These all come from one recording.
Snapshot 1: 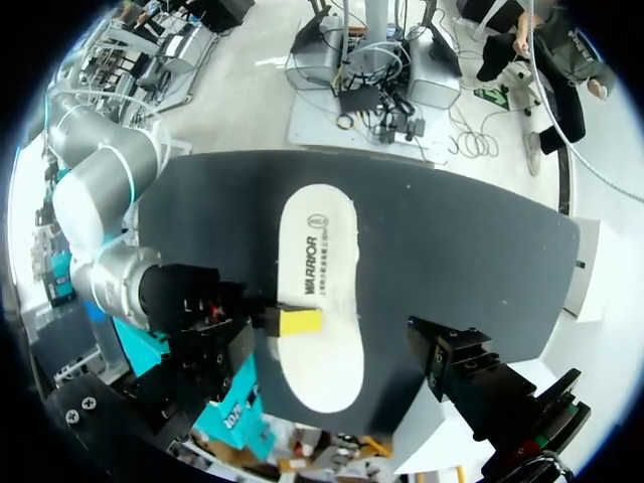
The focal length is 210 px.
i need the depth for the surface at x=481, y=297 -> 12.3 in
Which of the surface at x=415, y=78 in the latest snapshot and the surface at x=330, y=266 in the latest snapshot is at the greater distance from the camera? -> The surface at x=415, y=78 in the latest snapshot
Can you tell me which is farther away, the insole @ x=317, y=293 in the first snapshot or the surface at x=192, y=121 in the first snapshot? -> The surface at x=192, y=121 in the first snapshot
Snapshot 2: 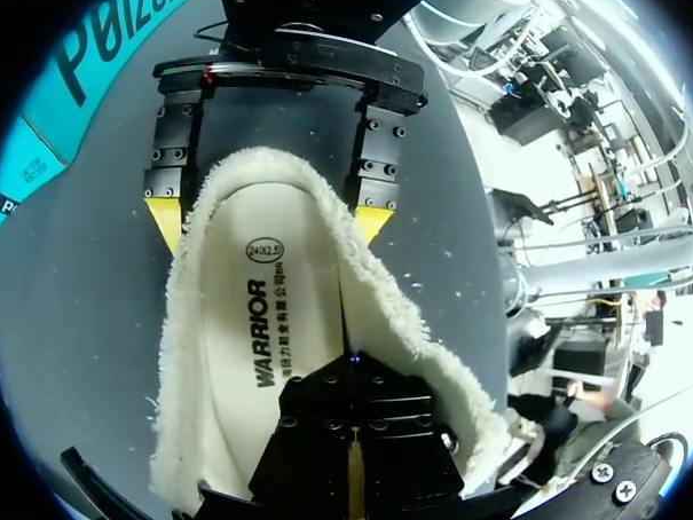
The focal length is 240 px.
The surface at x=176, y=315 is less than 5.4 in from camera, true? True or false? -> True
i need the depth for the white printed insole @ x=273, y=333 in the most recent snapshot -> 4.1 in
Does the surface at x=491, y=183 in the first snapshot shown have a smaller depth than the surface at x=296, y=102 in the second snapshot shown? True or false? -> False
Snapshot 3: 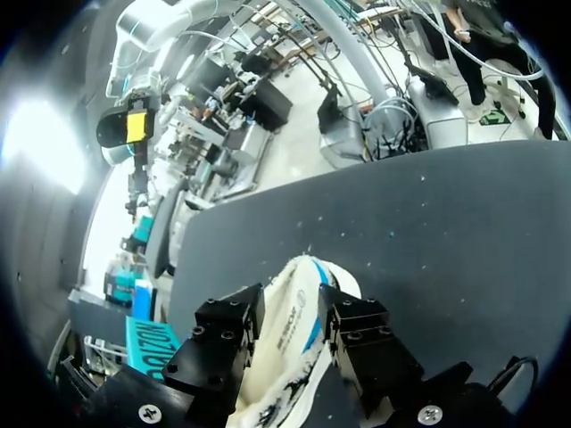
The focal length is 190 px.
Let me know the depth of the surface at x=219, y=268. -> 13.4 in
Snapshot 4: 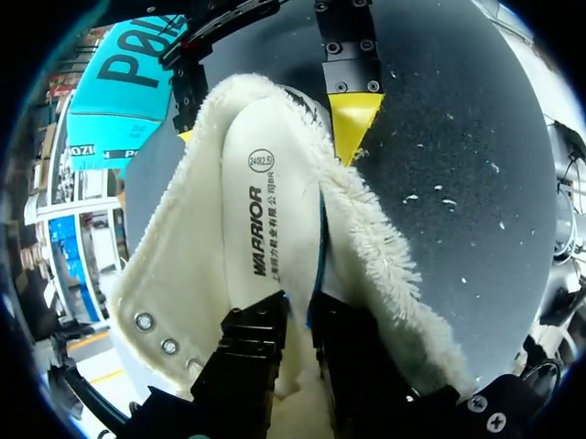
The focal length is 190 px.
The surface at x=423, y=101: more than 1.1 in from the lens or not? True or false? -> True
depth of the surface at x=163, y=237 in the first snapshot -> 16.4 in
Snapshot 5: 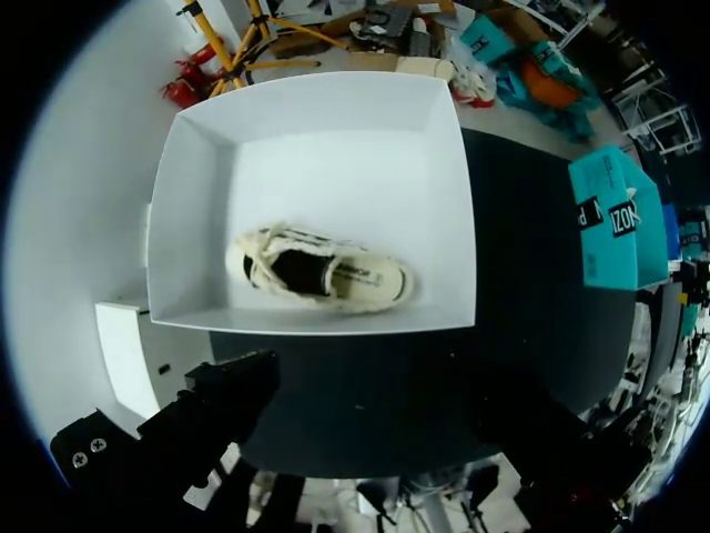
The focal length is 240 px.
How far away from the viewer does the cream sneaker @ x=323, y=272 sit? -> 10.6 in
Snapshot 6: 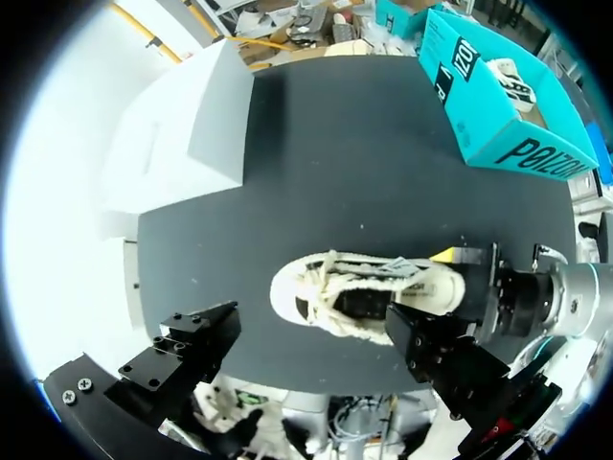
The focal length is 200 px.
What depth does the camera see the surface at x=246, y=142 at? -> 13.5 in
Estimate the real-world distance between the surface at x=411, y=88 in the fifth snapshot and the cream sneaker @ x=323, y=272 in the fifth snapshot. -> 10.3 in
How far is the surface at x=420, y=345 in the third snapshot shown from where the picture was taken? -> 4.0 in
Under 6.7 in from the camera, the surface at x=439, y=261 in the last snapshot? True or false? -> False
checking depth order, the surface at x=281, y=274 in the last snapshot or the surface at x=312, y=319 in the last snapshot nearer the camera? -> The surface at x=312, y=319 in the last snapshot
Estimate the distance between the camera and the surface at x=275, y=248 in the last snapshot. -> 12.4 in
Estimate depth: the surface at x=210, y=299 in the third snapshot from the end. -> 3.9 in
